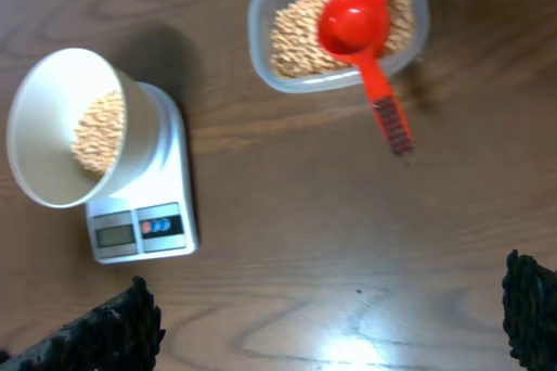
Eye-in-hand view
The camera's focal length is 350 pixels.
To fit around the bowl near x=72, y=77, the fingers should spread 16 cm.
Out of the scale near x=141, y=222 and the scoop near x=355, y=17, the one further from the camera is the scale.
Going straight from the bowl near x=72, y=77 to the scale near x=141, y=222 covers 18 cm.
